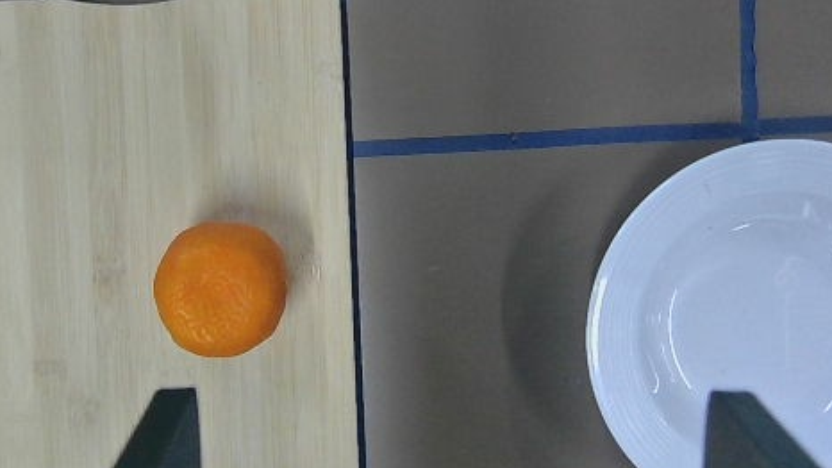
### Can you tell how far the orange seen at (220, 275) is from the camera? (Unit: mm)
427

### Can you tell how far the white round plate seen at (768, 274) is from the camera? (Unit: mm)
491

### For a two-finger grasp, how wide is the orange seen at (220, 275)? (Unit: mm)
69

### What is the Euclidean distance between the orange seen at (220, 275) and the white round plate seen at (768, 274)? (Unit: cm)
32

